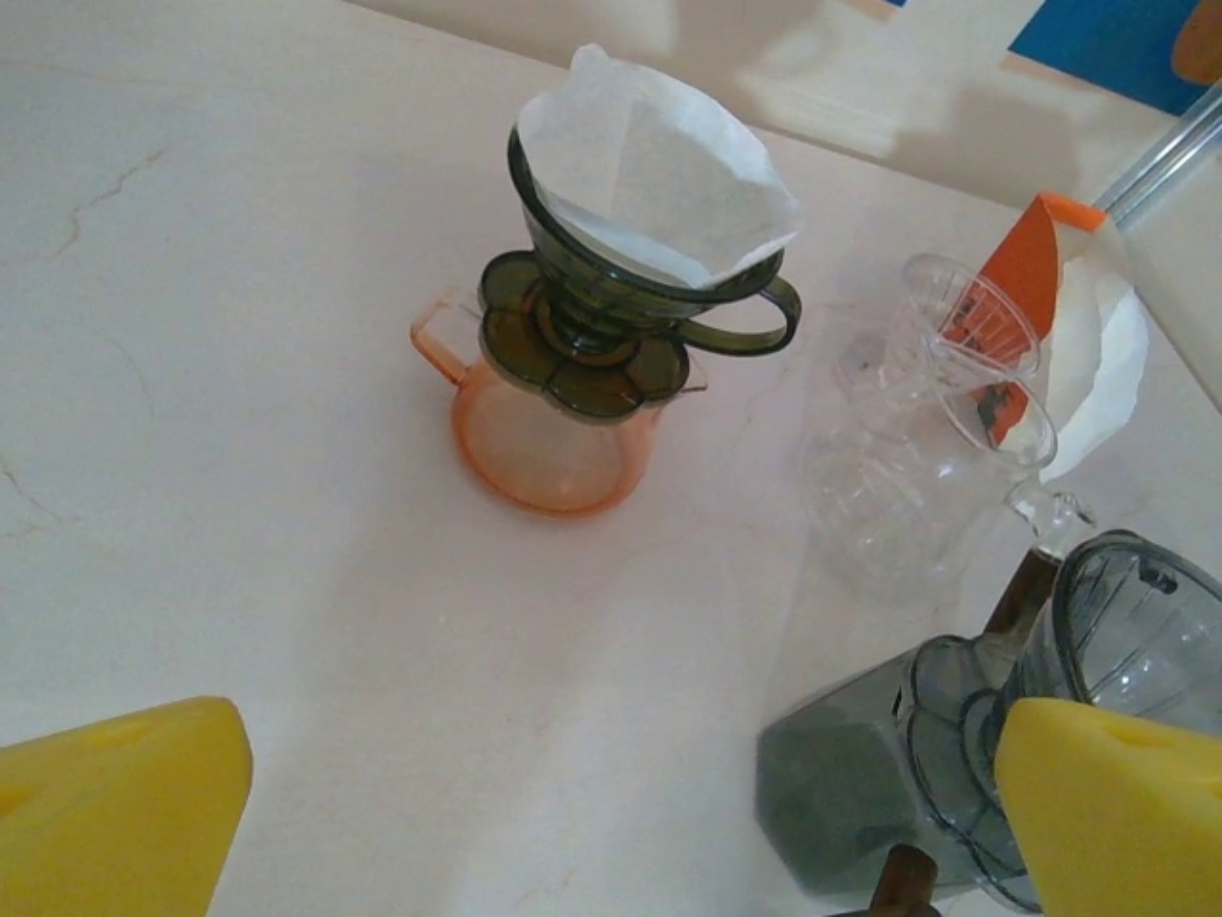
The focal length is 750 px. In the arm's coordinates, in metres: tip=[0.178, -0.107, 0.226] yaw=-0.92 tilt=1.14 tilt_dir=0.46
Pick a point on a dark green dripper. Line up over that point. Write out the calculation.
Dark green dripper: pixel (650, 287)
Going straight down, the gripper lands: below the image
Error right in the image ≈ 0.033 m
Error up in the image ≈ 0.162 m
Image right, in the arm's axes = (cos(yaw), sin(yaw)) = (cos(-0.92), sin(-0.92)) = (0.606, -0.796)
Image up, in the arm's axes = (-sin(yaw), cos(yaw)) = (0.796, 0.606)
Move = error right * image right + error up * image up = 0.033 * (0.606, -0.796) + 0.162 * (0.796, 0.606) = (0.149, 0.072) m
New position = tip + move = (0.178, -0.107) + (0.149, 0.072) = (0.327, -0.035) m
Distance to move = sqrt(0.149^2 + 0.072^2) = 0.165 m
Lined up before the move (within 0.02 m)? 0.165 >= 0.02, so no
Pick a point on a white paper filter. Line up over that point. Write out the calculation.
White paper filter: pixel (659, 165)
Going straight down, the gripper lands: below the image
Error right in the image ≈ 0.037 m
Error up in the image ≈ 0.227 m
Image right, in the arm's axes = (cos(yaw), sin(yaw)) = (cos(-0.92), sin(-0.92)) = (0.606, -0.796)
Image up, in the arm's axes = (-sin(yaw), cos(yaw)) = (0.796, 0.606)
Move = error right * image right + error up * image up = 0.037 * (0.606, -0.796) + 0.227 * (0.796, 0.606) = (0.203, 0.108) m
New position = tip + move = (0.178, -0.107) + (0.203, 0.108) = (0.381, 0.001) m
Distance to move = sqrt(0.203^2 + 0.108^2) = 0.230 m
Lined up before the move (within 0.02 m)? 0.230 >= 0.02, so no
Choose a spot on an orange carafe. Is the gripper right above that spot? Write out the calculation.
Orange carafe: pixel (554, 440)
Going straight down, the gripper lands: below the image
Error right in the image ≈ 0.045 m
Error up in the image ≈ 0.211 m
Image right, in the arm's axes = (cos(yaw), sin(yaw)) = (cos(-0.92), sin(-0.92)) = (0.606, -0.796)
Image up, in the arm's axes = (-sin(yaw), cos(yaw)) = (0.796, 0.606)
Move = error right * image right + error up * image up = 0.045 * (0.606, -0.796) + 0.211 * (0.796, 0.606) = (0.195, 0.092) m
New position = tip + move = (0.178, -0.107) + (0.195, 0.092) = (0.373, -0.015) m
Distance to move = sqrt(0.195^2 + 0.092^2) = 0.216 m
Lined up (within 0.02 m)? 0.216 >= 0.02, so no
